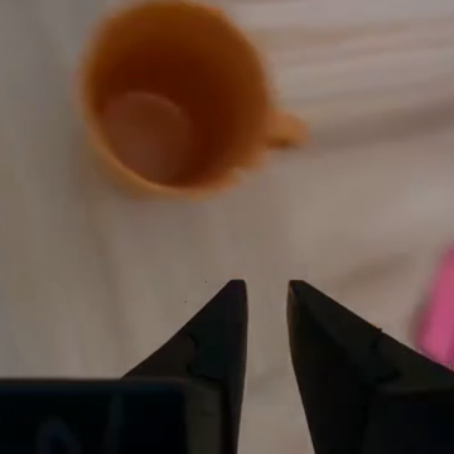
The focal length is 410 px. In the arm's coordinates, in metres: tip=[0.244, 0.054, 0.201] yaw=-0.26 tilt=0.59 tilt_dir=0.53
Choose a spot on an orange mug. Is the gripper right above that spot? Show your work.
Orange mug: at (170, 107)
Going straight down, the gripper lands at: (134, 273)
Gap right in the image ~ 0.020 m
Gap up in the image ~ 0.110 m
Image right, in the arm's axes = (cos(yaw), sin(yaw)) = (cos(-0.26), sin(-0.26)) = (0.966, -0.257)
Image up, in the arm's axes = (-sin(yaw), cos(yaw)) = (0.257, 0.966)
Move = gap right * image right + gap up * image up = 0.020 * (0.966, -0.257) + 0.110 * (0.257, 0.966) = (0.048, 0.101) m
New position = tip + move = (0.244, 0.054) + (0.048, 0.101) = (0.292, 0.155) m
Distance to move = sqrt(0.048**2 + 0.101**2) = 0.112 m
Lined up (within 0.02 m)? 0.112 >= 0.02, so no
